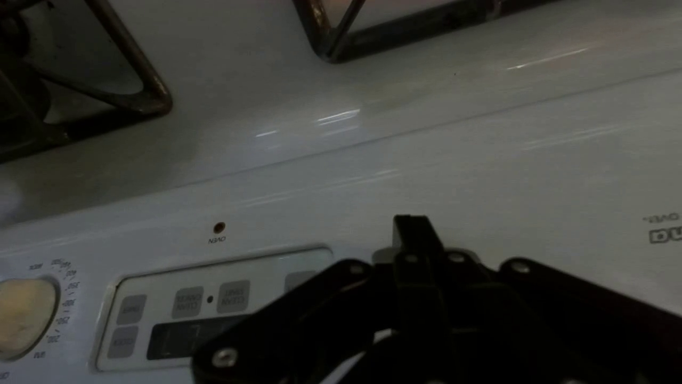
Point x=140, y=192 and point x=191, y=197: which one is nearer to the camera?
Point x=191, y=197

Check whether the distance from the camera to point x=443, y=118 is below 20 centimetres. Reply YES or NO.
NO

For this image, determine the depth of point x=75, y=61.
36 centimetres

Camera-to-point x=520, y=63 range?
29 centimetres

Can you tell me which is farther away, point x=570, y=185 or point x=413, y=112?
Point x=413, y=112

Quick check: how far is point x=75, y=61 from point x=443, y=118?
33 centimetres

